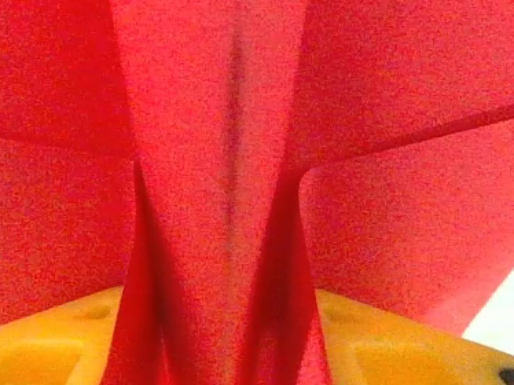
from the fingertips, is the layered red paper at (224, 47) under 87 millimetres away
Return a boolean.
true

